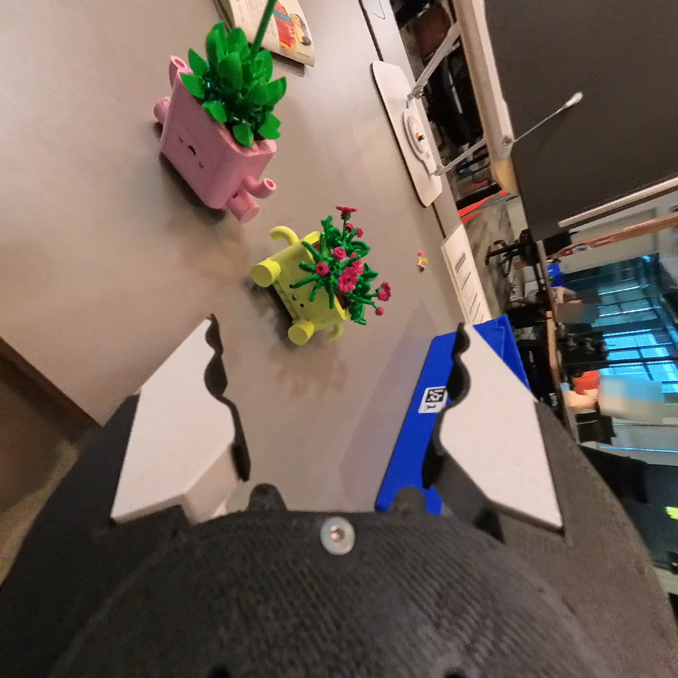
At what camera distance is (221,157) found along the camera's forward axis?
0.486 ft

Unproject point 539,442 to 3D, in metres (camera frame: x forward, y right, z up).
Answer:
(0.071, 0.050, -0.026)

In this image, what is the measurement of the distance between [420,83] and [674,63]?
12.28 inches

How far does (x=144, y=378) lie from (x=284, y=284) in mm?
103

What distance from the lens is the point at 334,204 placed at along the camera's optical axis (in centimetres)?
29.5

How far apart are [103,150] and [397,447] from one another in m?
0.325

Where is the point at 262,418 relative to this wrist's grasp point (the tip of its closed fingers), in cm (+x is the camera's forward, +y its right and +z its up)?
(4.0, -5.2, -6.8)

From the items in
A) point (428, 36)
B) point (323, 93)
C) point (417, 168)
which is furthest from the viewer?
point (428, 36)

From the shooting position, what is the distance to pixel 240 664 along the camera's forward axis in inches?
1.47

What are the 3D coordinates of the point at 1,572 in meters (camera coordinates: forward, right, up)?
(0.110, -0.131, -0.090)

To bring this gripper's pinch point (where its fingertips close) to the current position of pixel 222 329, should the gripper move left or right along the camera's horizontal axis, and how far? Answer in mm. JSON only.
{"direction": "left", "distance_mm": 74}

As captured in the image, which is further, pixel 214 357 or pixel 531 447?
pixel 214 357

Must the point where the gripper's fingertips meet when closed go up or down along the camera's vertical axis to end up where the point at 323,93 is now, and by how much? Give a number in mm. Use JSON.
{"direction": "up", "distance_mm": 253}

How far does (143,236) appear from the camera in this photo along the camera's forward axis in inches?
6.08

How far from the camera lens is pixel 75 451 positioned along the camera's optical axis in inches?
4.98

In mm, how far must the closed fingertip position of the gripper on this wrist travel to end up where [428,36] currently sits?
4211

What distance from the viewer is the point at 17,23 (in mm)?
129

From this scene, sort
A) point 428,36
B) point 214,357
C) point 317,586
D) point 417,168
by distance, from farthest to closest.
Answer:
1. point 428,36
2. point 417,168
3. point 214,357
4. point 317,586

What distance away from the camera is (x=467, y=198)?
6.070ft

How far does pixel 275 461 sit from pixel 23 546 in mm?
150

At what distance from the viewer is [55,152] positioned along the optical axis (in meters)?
0.132

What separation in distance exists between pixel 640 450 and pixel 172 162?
7.297 meters

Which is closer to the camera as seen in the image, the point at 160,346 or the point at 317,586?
the point at 317,586

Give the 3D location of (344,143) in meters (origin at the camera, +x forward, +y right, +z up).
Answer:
(0.328, 0.007, 0.225)

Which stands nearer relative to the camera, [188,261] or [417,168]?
[188,261]

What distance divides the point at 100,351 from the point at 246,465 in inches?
4.14

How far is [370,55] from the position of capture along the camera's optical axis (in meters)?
0.419
